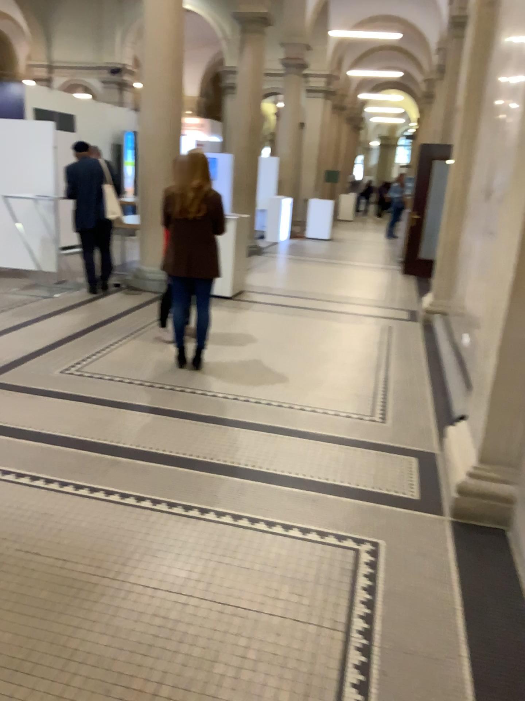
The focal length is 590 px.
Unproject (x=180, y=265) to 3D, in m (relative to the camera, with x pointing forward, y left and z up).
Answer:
(4.37, 0.62, 0.62)

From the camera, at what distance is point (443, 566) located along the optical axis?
2.47 m

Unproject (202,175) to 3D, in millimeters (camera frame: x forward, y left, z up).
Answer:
(4285, 447, 1262)

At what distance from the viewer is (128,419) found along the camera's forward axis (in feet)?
12.0

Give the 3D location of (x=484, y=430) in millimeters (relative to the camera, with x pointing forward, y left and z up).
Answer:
(2844, -1067, -394)

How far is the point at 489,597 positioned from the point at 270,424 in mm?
1722

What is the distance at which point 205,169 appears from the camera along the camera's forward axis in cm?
432

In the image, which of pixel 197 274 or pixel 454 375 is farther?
pixel 454 375

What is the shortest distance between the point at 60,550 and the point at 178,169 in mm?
2867

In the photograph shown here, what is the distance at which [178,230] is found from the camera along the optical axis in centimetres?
429

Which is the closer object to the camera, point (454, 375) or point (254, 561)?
point (254, 561)

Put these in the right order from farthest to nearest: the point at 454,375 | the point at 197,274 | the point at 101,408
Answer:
the point at 454,375 → the point at 197,274 → the point at 101,408

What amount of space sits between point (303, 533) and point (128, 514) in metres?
0.79

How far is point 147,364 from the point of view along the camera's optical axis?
4605 millimetres

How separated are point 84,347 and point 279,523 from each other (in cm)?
281

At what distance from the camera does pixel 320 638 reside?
6.69 ft

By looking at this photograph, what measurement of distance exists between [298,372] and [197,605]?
2691 millimetres

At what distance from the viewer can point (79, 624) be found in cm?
202

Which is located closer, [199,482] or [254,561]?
[254,561]

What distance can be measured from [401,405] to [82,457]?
7.34 ft

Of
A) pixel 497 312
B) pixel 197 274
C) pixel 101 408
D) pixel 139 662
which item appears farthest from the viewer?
pixel 197 274

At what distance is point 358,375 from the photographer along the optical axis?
4.71 m

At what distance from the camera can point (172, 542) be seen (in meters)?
2.49
